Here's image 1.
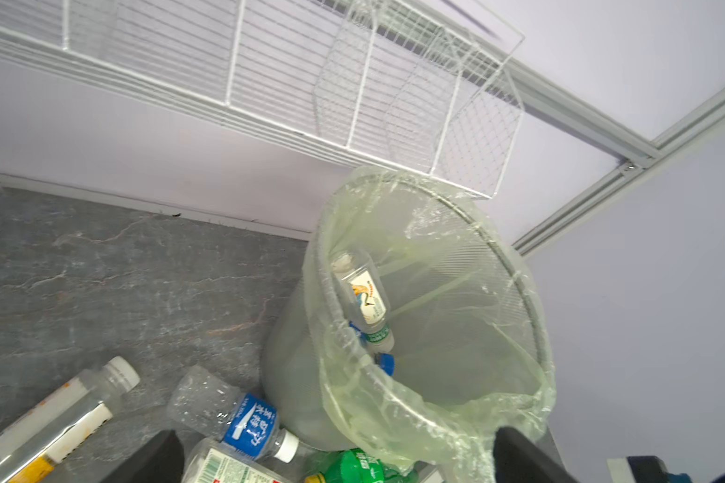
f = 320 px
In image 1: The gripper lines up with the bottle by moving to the left.
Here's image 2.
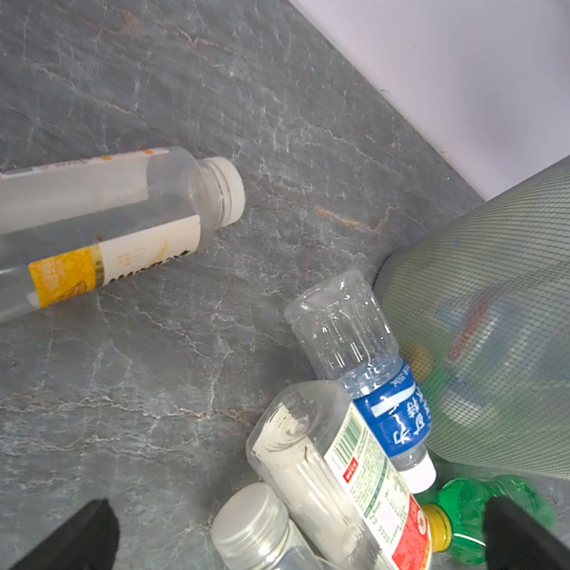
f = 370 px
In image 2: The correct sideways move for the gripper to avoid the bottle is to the right.
